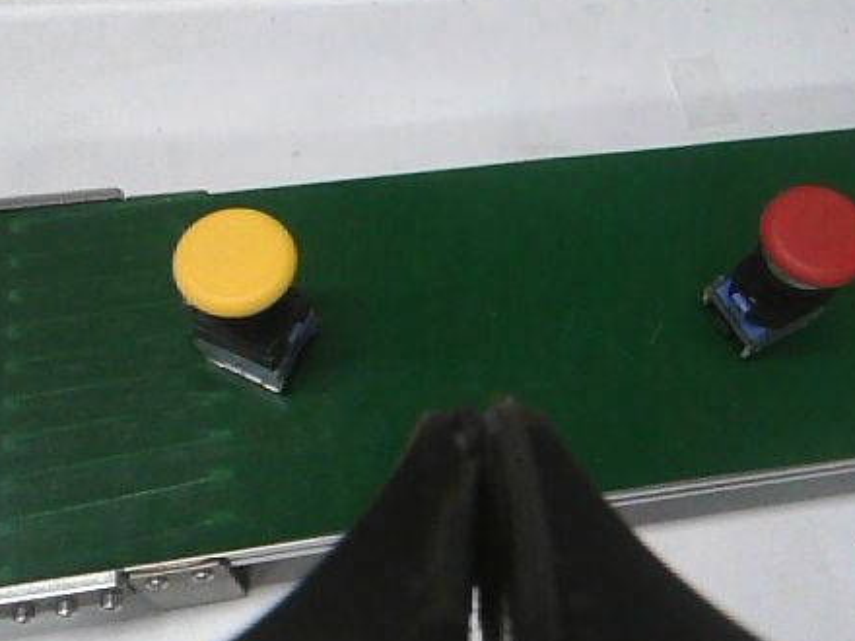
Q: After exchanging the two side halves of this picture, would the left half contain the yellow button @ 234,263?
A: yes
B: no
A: B
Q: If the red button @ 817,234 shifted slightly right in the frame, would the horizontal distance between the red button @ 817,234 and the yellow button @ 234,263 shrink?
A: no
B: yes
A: A
